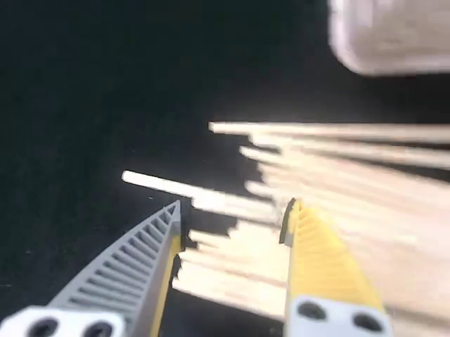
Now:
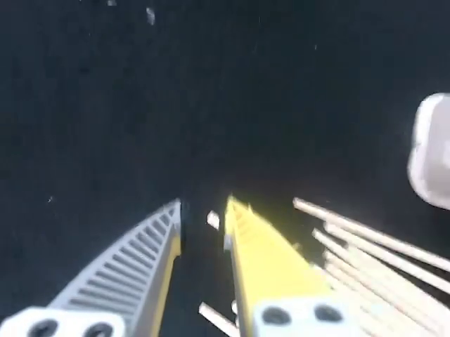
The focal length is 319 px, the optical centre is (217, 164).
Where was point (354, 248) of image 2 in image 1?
[291, 151]
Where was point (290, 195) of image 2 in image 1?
[206, 119]
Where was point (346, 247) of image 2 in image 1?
[280, 153]
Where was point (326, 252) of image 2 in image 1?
[260, 166]
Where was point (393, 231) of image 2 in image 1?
[329, 118]
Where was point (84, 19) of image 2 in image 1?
out of view
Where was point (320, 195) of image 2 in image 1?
[239, 108]
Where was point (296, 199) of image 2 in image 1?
[213, 122]
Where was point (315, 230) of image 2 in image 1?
[242, 148]
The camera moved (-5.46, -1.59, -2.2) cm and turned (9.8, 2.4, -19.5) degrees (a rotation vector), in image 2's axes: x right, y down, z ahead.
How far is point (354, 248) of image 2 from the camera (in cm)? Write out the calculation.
Same point in image 1: (291, 151)
Lens distortion: small
With the camera's turn undone = (291, 151) rotated by (-9.8, -2.4, 19.5) degrees = (269, 228)
Parallax in x = 269 − 354 = -85 px
Pixels from centre = 269 − 217 = 52 px
Depth = (focal length × move right − pixels from centre × move ahead) ÷ parallax = (319 × (-5.46) − 52 × (-2.2)) ÷ (-85) = (-1741.74 − (-114.4)) ÷ (-85) = -1627.34 ÷ (-85) = 19.1 cm
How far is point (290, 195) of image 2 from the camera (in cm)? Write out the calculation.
Same point in image 1: (206, 119)
Lens distortion: small
With the camera's turn undone = (206, 119) rotated by (-9.8, -2.4, 19.5) degrees = (199, 169)
Parallax in x = 199 − 290 = -91 px
Pixels from centre = 199 − 217 = -18 px
Depth = (focal length × move right − pixels from centre × move ahead) ÷ parallax = (319 × (-5.46) − (-18) × (-2.2)) ÷ (-91) = (-1741.74 − 39.6) ÷ (-91) = -1781.34 ÷ (-91) = 19.6 cm
